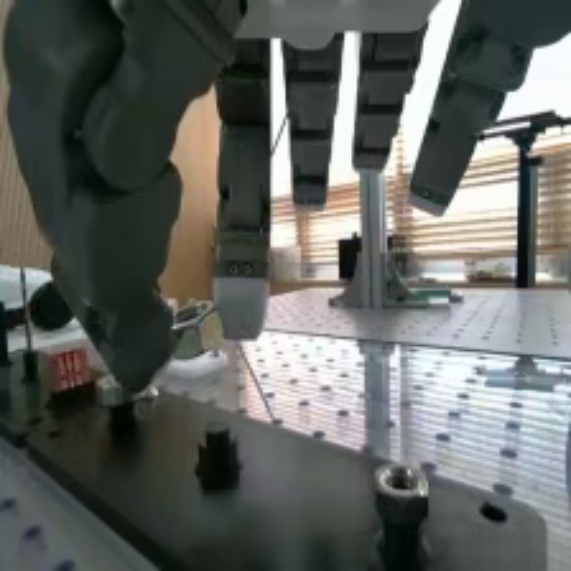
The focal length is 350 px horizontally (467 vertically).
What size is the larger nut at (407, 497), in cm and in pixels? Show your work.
Actual size ≈ 1.1 cm
Edges: (378, 497), (426, 497)
Size in the image = 426 − 378 = 48 px
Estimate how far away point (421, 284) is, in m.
2.444
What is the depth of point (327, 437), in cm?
16.2
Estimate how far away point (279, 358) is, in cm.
28.7
